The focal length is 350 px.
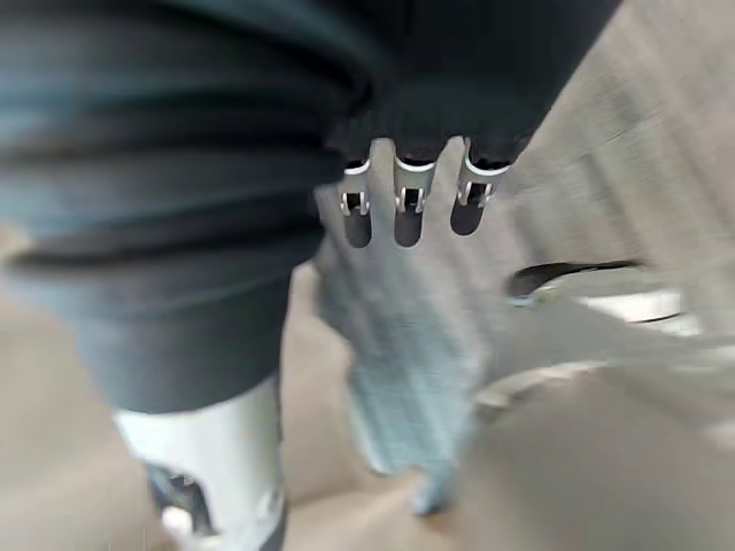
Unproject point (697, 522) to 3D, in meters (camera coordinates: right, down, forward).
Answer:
(0.110, 0.076, 0.108)

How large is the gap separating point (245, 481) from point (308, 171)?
0.067m

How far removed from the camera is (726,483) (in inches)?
4.46

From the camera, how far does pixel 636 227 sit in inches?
19.68

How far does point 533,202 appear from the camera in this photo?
0.544 meters

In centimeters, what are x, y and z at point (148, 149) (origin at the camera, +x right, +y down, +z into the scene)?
(-2.7, -1.8, 4.4)

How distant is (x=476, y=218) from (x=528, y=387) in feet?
0.306

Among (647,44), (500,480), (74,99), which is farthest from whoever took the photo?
(647,44)

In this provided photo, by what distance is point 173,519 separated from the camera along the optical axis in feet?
0.245

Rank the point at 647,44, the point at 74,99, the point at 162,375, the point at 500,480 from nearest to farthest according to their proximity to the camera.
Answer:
the point at 74,99
the point at 162,375
the point at 500,480
the point at 647,44

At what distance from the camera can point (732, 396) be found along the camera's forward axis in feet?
0.459

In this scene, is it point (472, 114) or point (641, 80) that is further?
point (641, 80)

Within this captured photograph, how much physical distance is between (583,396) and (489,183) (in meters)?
0.113

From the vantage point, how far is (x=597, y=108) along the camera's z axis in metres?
0.503

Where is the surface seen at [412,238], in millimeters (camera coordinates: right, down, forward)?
(29, -27, 184)

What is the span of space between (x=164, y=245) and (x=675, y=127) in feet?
2.192

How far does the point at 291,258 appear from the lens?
0.061 metres

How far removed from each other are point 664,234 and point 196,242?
2.090 feet

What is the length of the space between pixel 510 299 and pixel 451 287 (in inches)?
3.70

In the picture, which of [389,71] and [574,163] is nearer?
[389,71]

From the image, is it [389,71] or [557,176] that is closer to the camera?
[389,71]

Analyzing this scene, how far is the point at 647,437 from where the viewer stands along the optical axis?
137mm

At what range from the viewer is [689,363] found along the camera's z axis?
164mm
